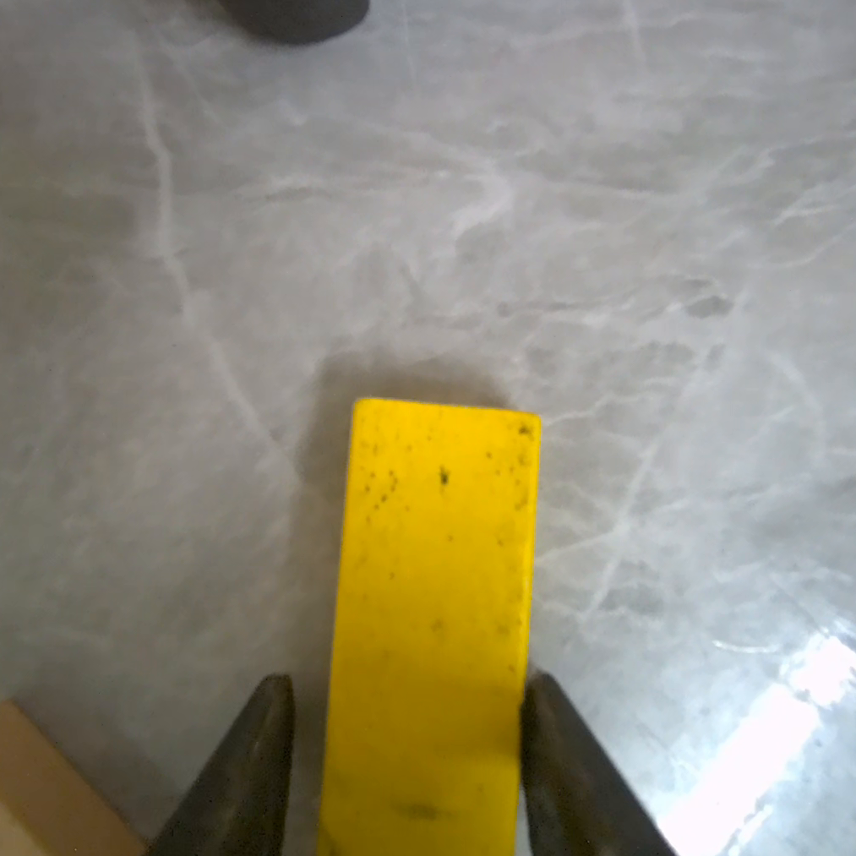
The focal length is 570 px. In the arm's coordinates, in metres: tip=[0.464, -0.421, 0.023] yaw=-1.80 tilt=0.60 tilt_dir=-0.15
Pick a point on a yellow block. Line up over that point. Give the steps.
Yellow block: pixel (433, 617)
Spot straight below the gripper: (404, 712)
Error right in the image ≈ 0.005 m
Error up in the image ≈ 0.017 m
Image right, in the arm's axes = (cos(yaw), sin(yaw)) = (cos(-1.80), sin(-1.80)) = (-0.227, -0.974)
Image up, in the arm's axes = (-sin(yaw), cos(yaw)) = (0.974, -0.227)
Move = error right * image right + error up * image up = 0.005 * (-0.227, -0.974) + 0.017 * (0.974, -0.227) = (0.015, -0.009) m
Goal = tip + move = (0.464, -0.421) + (0.015, -0.009) = (0.479, -0.430) m
Distance to move = sqrt(0.015^2 + (-0.009)^2) = 0.017 m
Already lined up (within 0.02 m)? 0.017 < 0.02, so yes
